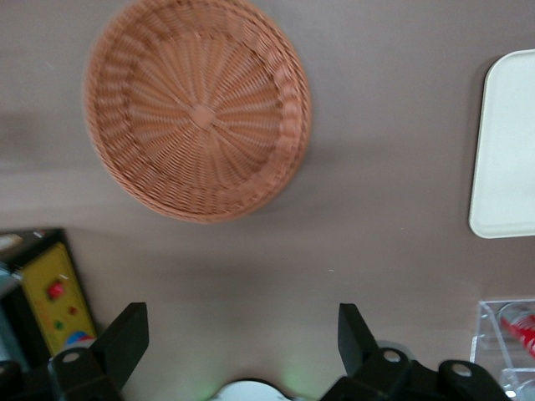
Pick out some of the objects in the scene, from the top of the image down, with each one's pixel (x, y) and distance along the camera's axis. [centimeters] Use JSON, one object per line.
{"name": "round wicker basket", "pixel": [200, 110], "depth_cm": 46.4}
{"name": "white plastic tray", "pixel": [503, 201], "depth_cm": 48.9}
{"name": "yellow and black box", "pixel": [44, 310], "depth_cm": 48.8}
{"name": "clear plastic container", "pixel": [493, 347], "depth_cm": 58.4}

